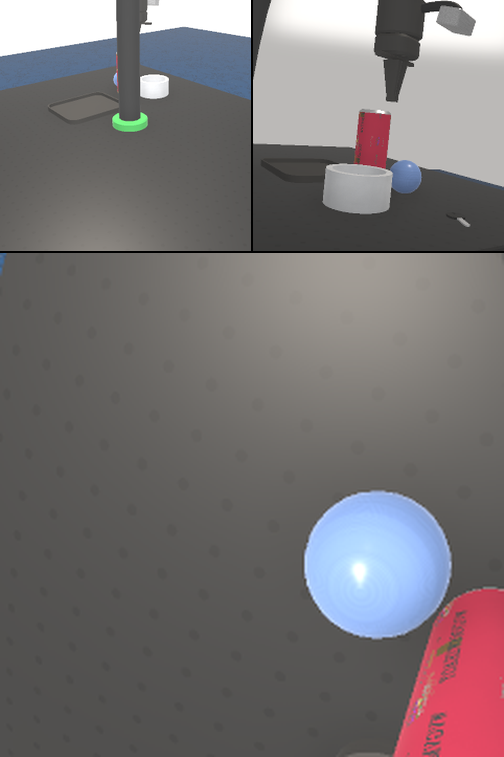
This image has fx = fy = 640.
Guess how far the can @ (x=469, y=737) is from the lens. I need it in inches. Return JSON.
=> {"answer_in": 6.0}
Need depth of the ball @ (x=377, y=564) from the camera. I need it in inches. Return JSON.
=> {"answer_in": 8.4}
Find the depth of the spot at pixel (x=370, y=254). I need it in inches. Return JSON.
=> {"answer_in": 9.4}
